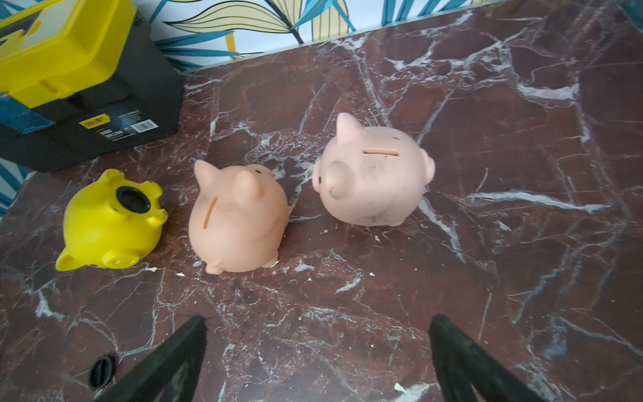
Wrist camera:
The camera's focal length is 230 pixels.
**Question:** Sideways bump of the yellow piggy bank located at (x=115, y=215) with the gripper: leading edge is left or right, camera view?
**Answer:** left

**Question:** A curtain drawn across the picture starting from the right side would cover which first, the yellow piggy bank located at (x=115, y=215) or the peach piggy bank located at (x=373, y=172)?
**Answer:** the peach piggy bank

